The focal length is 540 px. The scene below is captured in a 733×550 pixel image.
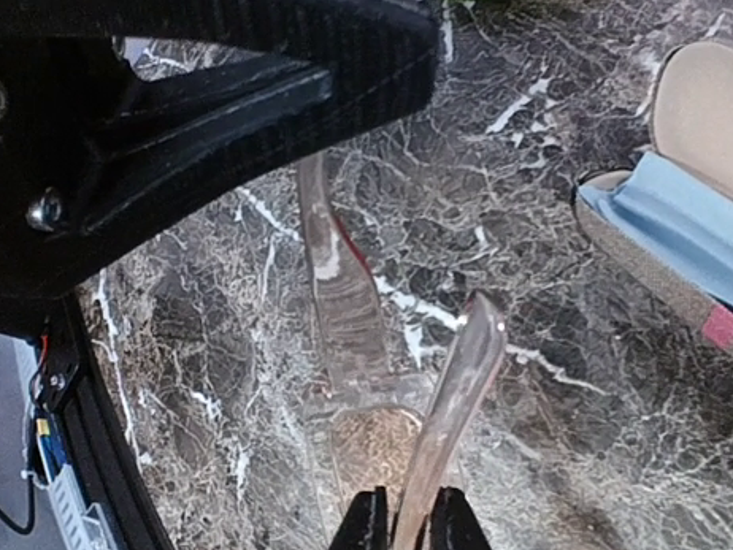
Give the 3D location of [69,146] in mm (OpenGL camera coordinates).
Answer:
(-49, 20, -79)

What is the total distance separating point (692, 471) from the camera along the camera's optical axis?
6.35 inches

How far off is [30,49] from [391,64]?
0.052 metres

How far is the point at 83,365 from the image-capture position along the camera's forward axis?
393 mm

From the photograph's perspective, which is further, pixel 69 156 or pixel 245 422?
pixel 245 422

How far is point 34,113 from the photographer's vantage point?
67 mm

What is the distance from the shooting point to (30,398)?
1.403 feet

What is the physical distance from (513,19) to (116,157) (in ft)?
0.778

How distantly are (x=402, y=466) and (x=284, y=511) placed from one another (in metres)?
0.073

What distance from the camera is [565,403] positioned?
0.196 m

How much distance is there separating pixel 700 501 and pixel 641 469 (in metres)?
0.026

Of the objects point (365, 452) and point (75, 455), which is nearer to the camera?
point (365, 452)

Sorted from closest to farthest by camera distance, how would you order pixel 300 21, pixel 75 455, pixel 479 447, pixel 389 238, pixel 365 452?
pixel 300 21, pixel 479 447, pixel 365 452, pixel 389 238, pixel 75 455

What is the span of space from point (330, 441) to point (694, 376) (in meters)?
0.163

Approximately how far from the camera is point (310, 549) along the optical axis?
0.241 meters

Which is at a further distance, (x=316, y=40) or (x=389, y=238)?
(x=389, y=238)

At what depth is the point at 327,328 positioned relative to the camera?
0.267 metres

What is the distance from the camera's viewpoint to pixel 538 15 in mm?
248

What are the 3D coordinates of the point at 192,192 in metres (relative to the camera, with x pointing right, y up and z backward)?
(-0.027, 0.013, -0.081)

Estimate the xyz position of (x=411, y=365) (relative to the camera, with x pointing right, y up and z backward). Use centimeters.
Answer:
(2.0, -4.0, -23.9)

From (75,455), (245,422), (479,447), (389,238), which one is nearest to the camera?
(479,447)

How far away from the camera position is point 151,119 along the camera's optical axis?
0.290 ft

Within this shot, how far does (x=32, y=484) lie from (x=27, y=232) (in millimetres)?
454
